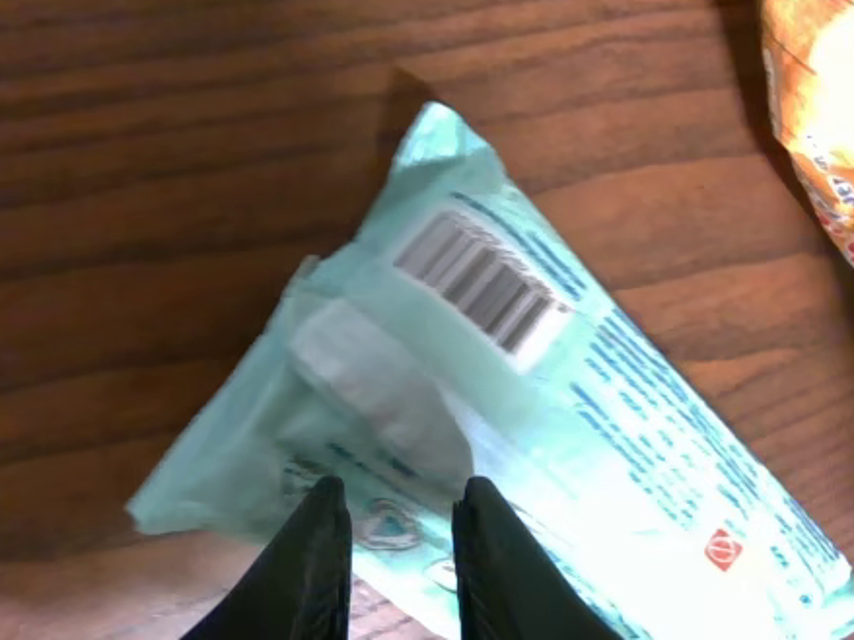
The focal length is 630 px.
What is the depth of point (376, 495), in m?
0.098
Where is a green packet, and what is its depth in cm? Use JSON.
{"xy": [452, 364], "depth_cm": 9.6}
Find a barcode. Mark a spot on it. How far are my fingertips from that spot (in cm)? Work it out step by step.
Where the fingertips would meet: pixel (390, 514), depth ≈ 9.5 cm
Barcode: pixel (456, 257), depth ≈ 10.1 cm
Ahead = object depth − fingertip depth = 10.1 − 9.5 = 0.6 cm
Right of the fingertips ≈ 1.0 cm
Down from the fingertips ≈ -3.9 cm
Distance = √(ahead² + right² + down²) = √(0.6² + 1.0² + (-3.9)²) = 4.1 cm
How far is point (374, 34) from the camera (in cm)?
11.9
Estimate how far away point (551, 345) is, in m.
0.101
